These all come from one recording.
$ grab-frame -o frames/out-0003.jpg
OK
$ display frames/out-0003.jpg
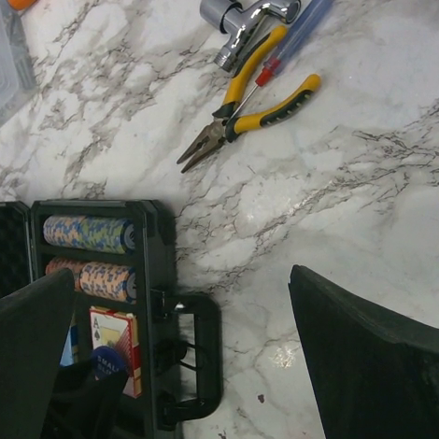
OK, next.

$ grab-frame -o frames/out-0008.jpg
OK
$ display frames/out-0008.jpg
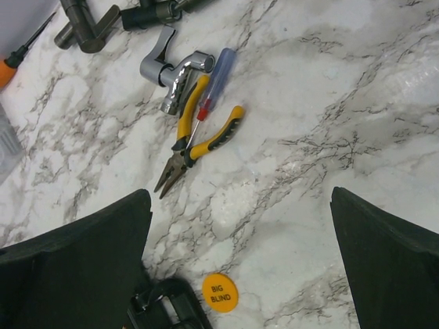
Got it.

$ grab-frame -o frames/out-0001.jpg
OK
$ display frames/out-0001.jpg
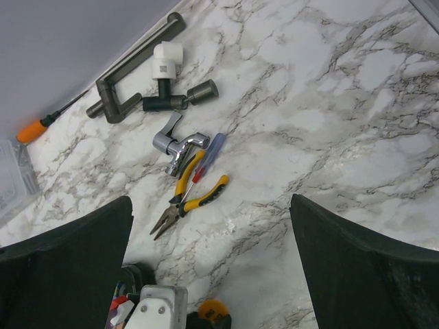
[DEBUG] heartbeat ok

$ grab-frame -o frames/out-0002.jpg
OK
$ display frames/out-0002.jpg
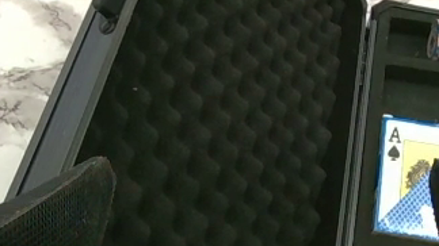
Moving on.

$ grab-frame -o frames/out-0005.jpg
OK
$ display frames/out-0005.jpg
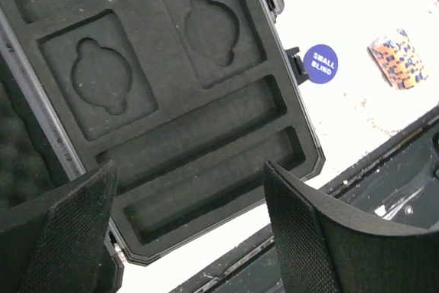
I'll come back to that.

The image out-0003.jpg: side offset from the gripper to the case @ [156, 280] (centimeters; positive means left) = 3.5
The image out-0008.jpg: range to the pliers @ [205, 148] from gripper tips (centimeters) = 20.0
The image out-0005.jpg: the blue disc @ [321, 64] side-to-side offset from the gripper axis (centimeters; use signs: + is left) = -14.9
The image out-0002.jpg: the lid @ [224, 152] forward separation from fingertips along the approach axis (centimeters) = 10.5
